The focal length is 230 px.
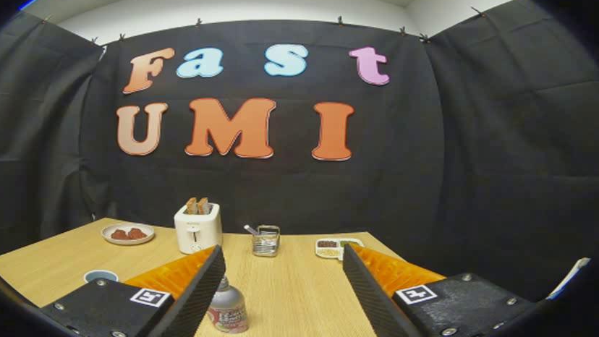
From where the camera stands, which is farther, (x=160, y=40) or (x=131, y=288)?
(x=160, y=40)

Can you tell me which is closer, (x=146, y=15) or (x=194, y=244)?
(x=194, y=244)

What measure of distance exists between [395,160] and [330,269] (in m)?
0.606

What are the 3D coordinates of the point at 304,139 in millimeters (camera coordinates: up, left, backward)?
(135, -20, -935)

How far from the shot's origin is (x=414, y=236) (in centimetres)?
100.2

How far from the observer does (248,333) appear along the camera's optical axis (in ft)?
1.100

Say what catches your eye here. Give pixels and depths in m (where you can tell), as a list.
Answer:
- glass cup (265, 241)
- white toaster (197, 227): 0.638 m
- round dark-rimmed disc (100, 275)
- small plate (128, 234): 0.702 m
- bottle (228, 309): 0.285 m
- worktop (305, 324): 0.383 m

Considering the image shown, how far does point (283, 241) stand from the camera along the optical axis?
2.911 feet

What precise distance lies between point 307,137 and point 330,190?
0.869 feet

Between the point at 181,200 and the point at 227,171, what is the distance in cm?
25.8

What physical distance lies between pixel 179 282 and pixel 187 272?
0.042 feet

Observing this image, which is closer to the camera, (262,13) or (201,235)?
(201,235)

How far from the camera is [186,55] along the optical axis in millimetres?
868

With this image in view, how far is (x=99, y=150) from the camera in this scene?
2.673ft

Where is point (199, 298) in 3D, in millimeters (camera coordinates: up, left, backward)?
(-73, 46, -88)

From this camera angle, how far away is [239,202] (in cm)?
91.9

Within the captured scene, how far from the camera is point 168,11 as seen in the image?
98.8cm

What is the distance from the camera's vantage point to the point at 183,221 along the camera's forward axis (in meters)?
0.632
